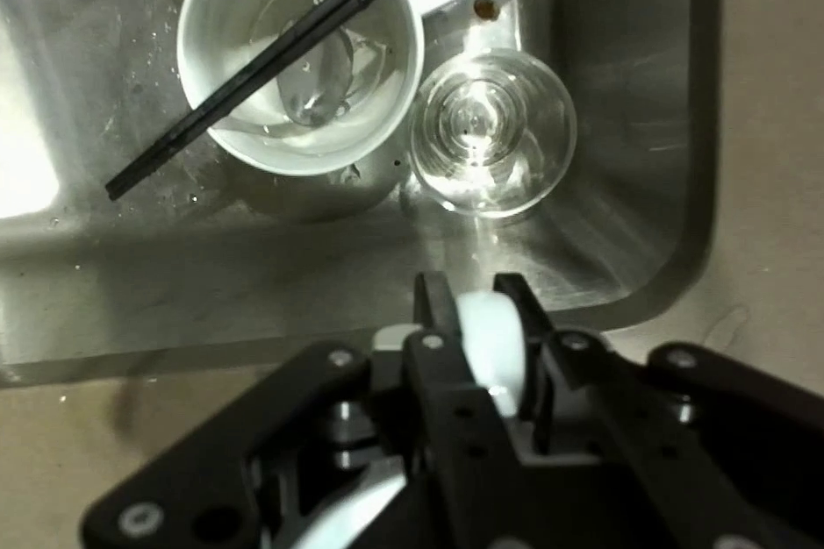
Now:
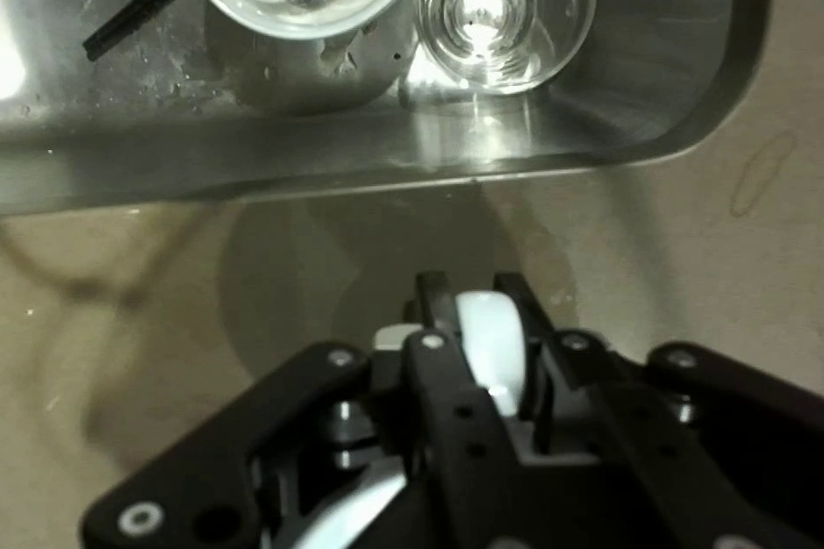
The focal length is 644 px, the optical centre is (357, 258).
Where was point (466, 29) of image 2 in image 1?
[461, 138]
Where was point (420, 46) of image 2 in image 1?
[419, 153]
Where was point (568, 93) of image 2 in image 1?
[557, 210]
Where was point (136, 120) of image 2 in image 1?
[156, 228]
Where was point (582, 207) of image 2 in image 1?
hidden
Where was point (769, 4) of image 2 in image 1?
[717, 200]
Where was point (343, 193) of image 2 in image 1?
hidden
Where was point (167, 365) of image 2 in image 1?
hidden
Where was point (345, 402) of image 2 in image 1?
on the gripper
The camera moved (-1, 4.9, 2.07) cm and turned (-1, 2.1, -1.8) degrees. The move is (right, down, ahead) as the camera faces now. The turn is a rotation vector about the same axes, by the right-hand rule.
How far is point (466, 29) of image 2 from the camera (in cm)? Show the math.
Same point in image 1: (461, 138)
Lens distortion: small
With the camera's turn undone = (461, 138) rotated by (1, -2.1, 1.8) degrees = (441, 130)
Shift in y = 130 − 29 = 101 px
Pixels from centre = 130 − 258 = -128 px
Depth = (focal length × move down − pixels from centre × move ahead) / shift = (644 × 4.9 − (-128) × 2.07) / 101 = (3155.6 − (-264.96)) / 101 = 3420.56 / 101 = 33.9 cm
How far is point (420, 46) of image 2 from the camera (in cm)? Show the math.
Same point in image 1: (419, 153)
Lens distortion: small
With the camera's turn undone = (419, 153) rotated by (1, -2.1, 1.8) degrees = (399, 143)
Shift in y = 143 − 46 = 97 px
Pixels from centre = 143 − 258 = -115 px
Depth = (focal length × move down − pixels from centre × move ahead) / shift = (644 × 4.9 − (-115) × 2.07) / 97 = (3155.6 − (-238.05)) / 97 = 3393.65 / 97 = 35.0 cm
